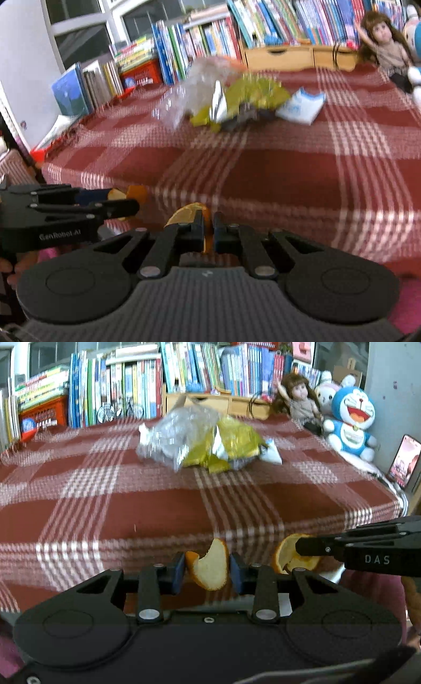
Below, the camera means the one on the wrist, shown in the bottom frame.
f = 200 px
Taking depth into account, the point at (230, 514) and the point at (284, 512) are 7 centimeters apart.
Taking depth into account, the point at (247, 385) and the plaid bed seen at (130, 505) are 70 centimeters apart.
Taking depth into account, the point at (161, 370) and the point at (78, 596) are 74 centimeters apart.
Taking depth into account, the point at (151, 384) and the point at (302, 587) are 75 centimeters apart.
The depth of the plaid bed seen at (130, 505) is 23 centimeters.
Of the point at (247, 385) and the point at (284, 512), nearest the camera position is the point at (284, 512).
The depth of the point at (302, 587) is 7 centimeters.
